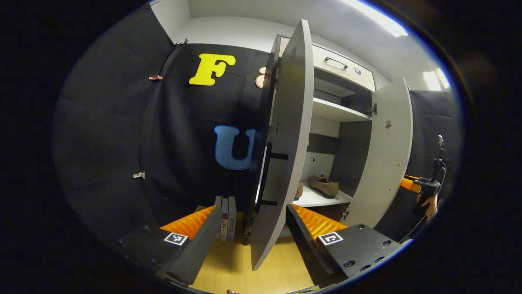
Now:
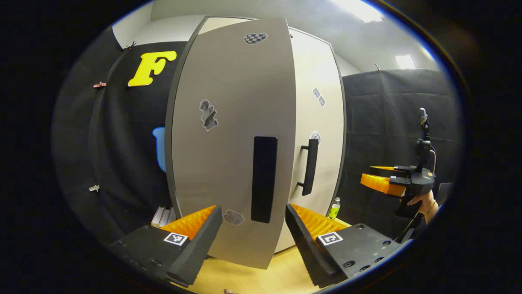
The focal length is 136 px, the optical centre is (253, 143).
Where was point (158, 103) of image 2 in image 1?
[222, 104]
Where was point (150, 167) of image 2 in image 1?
[206, 161]
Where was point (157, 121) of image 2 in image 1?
[219, 120]
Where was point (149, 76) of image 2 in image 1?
[211, 77]
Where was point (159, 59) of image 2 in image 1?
[219, 62]
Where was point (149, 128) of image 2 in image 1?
[211, 125]
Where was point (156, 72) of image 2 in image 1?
[217, 74]
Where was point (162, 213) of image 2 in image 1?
[221, 200]
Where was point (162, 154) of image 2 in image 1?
[221, 151]
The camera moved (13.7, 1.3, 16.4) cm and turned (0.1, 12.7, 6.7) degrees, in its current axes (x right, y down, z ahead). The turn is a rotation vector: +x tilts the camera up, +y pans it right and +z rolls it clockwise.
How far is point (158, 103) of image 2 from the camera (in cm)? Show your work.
In image 1: (222, 104)
Lens distortion: too large to triangulate
Depth ≈ 66.1 cm
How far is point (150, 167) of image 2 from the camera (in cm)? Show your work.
In image 1: (206, 161)
Lens distortion: too large to triangulate
Depth ≈ 66.1 cm
